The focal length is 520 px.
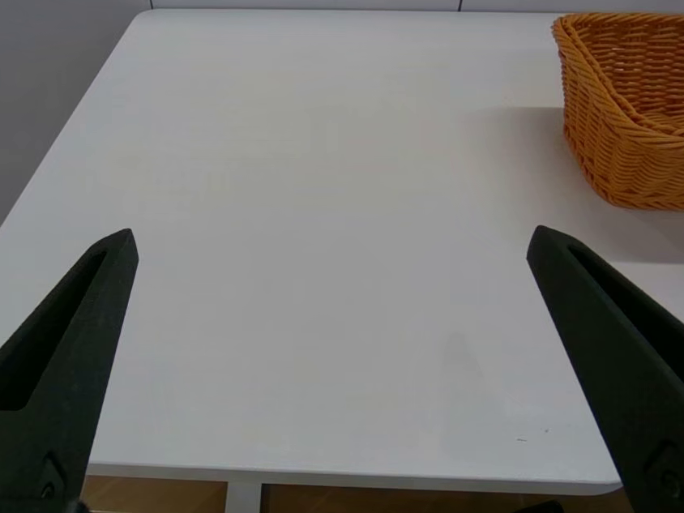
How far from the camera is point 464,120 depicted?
1.650 ft

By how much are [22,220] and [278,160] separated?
205mm

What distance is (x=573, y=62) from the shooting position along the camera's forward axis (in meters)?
0.409

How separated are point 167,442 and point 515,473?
0.183 m

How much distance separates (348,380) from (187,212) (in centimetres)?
18.3

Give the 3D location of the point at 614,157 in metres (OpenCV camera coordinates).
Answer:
(0.195, -0.071, 0.391)

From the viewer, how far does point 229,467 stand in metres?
0.264

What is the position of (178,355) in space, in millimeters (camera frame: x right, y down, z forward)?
(-98, 59, 306)

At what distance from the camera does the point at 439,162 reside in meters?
0.454

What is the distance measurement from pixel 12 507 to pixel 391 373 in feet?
0.874

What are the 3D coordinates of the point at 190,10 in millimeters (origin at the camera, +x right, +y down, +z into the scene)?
(-188, -304, 636)

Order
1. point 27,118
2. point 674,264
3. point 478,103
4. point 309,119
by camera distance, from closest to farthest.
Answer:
point 674,264
point 309,119
point 478,103
point 27,118

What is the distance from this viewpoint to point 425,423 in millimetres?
290

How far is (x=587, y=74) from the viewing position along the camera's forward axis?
39.0cm

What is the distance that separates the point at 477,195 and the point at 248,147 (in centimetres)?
19.7

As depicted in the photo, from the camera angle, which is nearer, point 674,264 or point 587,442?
point 587,442

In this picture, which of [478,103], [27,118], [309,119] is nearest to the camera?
[309,119]

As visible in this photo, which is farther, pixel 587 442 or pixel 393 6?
pixel 393 6

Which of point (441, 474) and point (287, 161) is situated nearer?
point (441, 474)

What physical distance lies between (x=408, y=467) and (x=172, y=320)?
6.53 inches

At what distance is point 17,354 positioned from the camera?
0.077 m

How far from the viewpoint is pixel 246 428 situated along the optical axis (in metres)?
0.279

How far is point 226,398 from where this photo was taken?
290 millimetres
